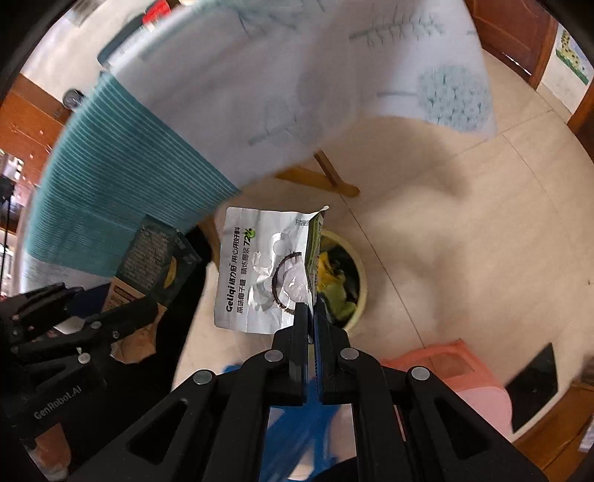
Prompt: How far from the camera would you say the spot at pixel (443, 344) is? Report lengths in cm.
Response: 60.5 cm

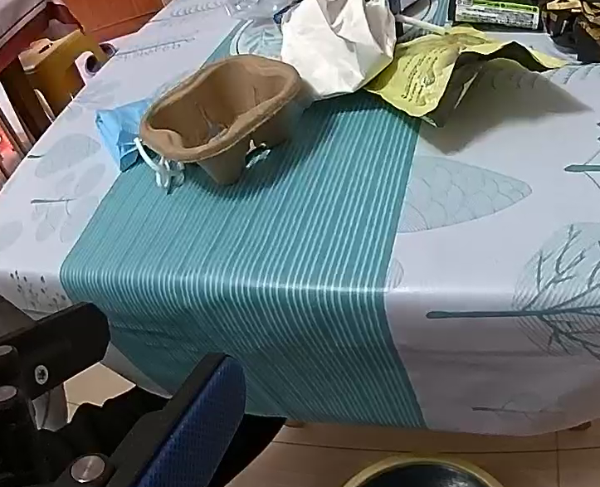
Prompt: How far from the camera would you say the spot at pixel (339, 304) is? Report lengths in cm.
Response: 25.5 cm

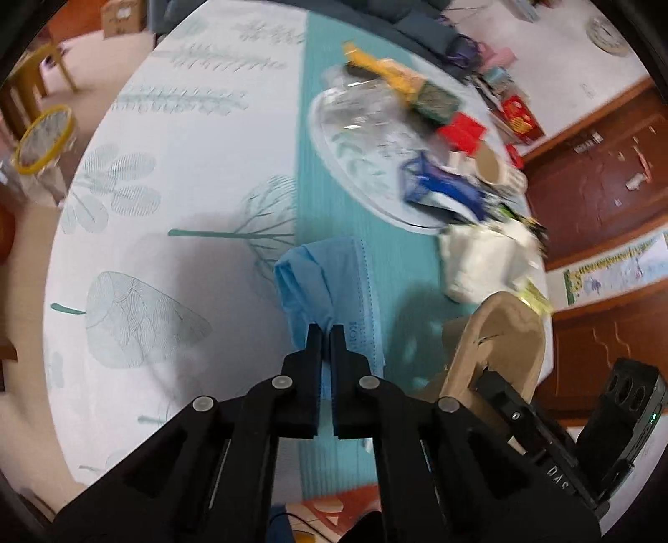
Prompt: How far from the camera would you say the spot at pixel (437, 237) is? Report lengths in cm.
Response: 24.5 cm

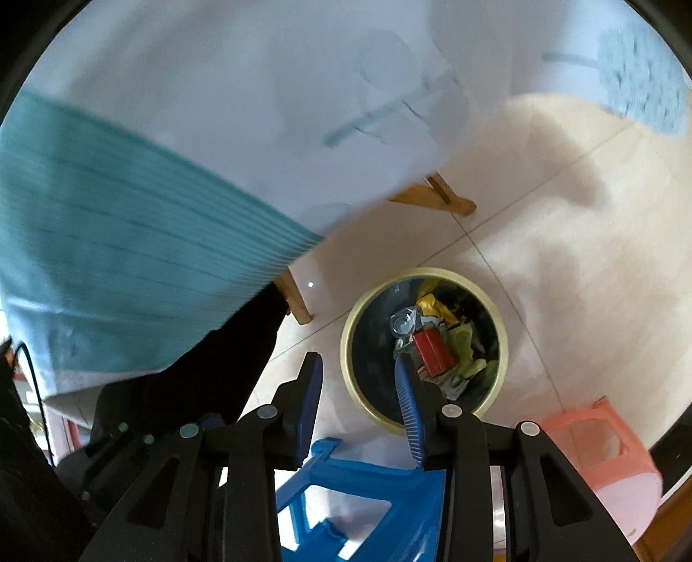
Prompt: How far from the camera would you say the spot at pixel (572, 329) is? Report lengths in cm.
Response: 52.5 cm

